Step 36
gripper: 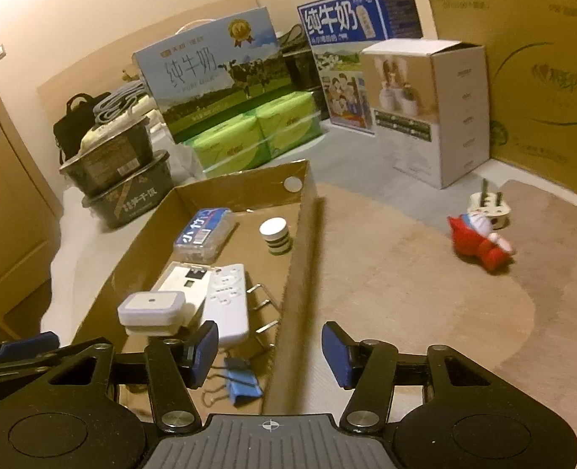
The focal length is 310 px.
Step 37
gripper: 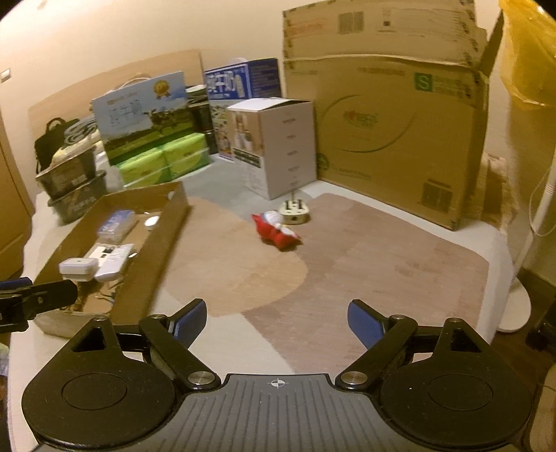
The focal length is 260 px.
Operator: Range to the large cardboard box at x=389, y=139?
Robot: Roughly 38.9cm.
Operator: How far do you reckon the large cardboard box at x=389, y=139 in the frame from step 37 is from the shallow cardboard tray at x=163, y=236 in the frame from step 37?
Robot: Roughly 40.9cm.
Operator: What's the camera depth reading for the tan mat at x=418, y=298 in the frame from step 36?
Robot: Roughly 27.1cm.
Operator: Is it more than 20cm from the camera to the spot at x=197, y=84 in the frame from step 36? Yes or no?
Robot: Yes.
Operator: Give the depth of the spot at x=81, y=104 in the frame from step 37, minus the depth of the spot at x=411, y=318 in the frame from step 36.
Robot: 86.7cm.
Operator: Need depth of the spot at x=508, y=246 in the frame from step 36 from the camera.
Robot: Roughly 24.5cm.
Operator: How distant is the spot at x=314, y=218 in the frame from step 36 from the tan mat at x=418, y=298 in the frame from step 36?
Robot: Roughly 16.9cm.
